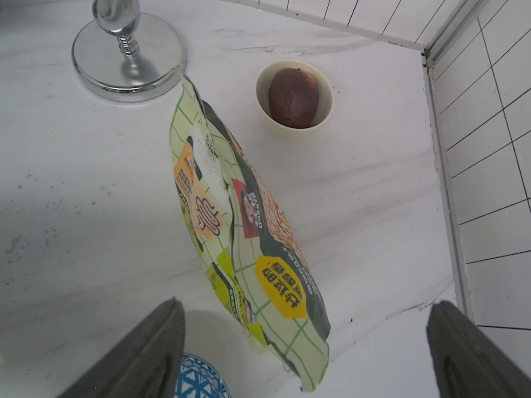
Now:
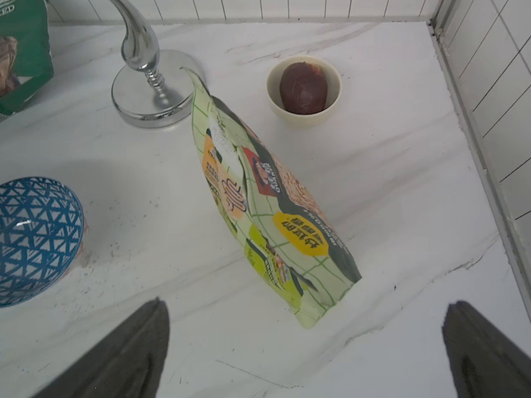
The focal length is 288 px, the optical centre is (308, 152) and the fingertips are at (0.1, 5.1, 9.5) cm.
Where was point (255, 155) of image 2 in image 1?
[243, 184]
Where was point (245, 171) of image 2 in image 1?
[233, 209]
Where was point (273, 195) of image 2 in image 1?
[256, 235]
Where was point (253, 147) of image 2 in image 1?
[241, 174]
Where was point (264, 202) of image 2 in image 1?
[248, 248]
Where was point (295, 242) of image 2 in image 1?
[275, 299]
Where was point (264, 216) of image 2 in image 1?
[247, 268]
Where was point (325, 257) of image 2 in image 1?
[305, 319]
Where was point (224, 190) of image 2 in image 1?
[197, 207]
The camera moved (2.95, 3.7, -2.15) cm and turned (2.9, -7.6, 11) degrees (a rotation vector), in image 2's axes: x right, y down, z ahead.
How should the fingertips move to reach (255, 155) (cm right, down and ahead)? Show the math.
Match in image 1: (243, 184)
Lens distortion: small
Corrected for the turn = (243, 184) rotated by (-2.9, 7.6, -11) degrees = (290, 206)
Shift in y = 206 − 155 = 51 px
Pixels from centre = 206 − 152 = 54 px
Depth = (focal length × move down − pixels from centre × move ahead) ÷ shift = (288 × 3.7 − 54 × (-2.15)) ÷ 51 = (1065.6 − (-116.1)) ÷ 51 = 1181.7 ÷ 51 = 23.2 cm
Right of the camera = (x − centre x) × depth ÷ focal length = (255 − 308) × 23.2 ÷ 288 = -4.3 cm
Down from the camera = (y − centre y) × depth ÷ focal length = (155 − 152) × 23.2 ÷ 288 = 0.2 cm
Offset = (right, down, depth) − fingertips = (-4.3, 0.2, 23.2) − (0.1, 5.1, 9.5) = (-4.4, -4.9, 13.7) cm
Between the fingers? no
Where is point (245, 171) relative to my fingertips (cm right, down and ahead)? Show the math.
Match in image 1: (233, 209)
Lens distortion: small
Corrected for the turn = (233, 209) rotated by (-2.9, 7.6, -11) degrees = (285, 232)
Shift in y = 232 − 171 = 61 px
Pixels from centre = 232 − 152 = 80 px
Depth = (focal length × move down − pixels from centre × move ahead) ÷ shift = (288 × 3.7 − 80 × (-2.15)) ÷ 61 = (1065.6 − (-172)) ÷ 61 = 1237.6 ÷ 61 = 20.3 cm
Right of the camera = (x − centre x) × depth ÷ focal length = (245 − 308) × 20.3 ÷ 288 = -4.4 cm
Down from the camera = (y − centre y) × depth ÷ focal length = (171 − 152) × 20.3 ÷ 288 = 1.3 cm
Offset = (right, down, depth) − fingertips = (-4.4, 1.3, 20.3) − (0.1, 5.1, 9.5) = (-4.5, -3.8, 10.8) cm
Between the fingers? no
